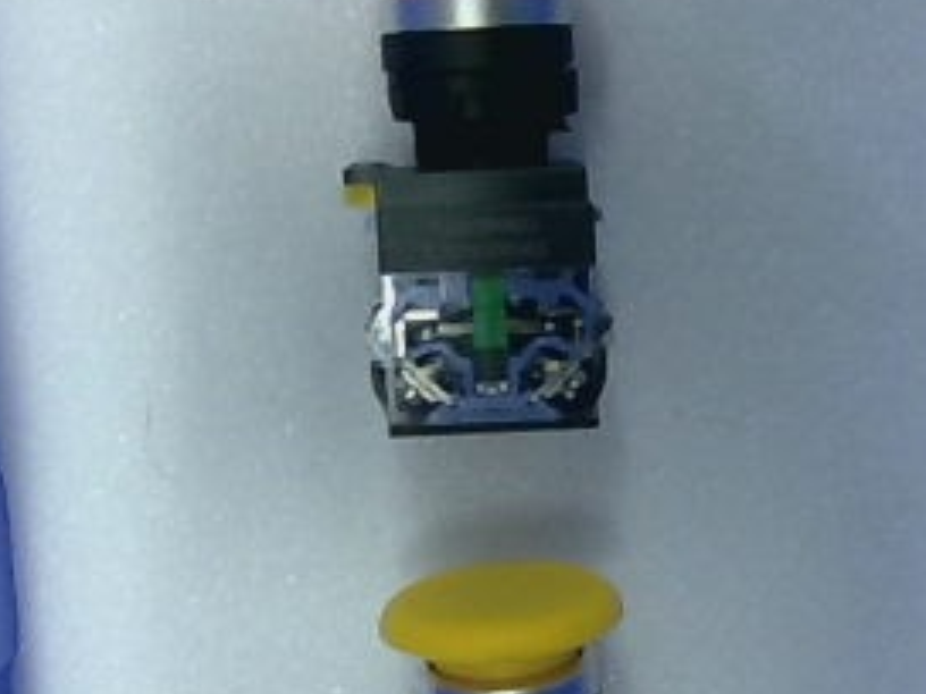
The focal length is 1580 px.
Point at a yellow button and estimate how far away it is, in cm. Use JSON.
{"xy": [485, 624], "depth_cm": 24.7}
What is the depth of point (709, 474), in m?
0.270
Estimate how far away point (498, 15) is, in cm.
23.1
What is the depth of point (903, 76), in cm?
26.2
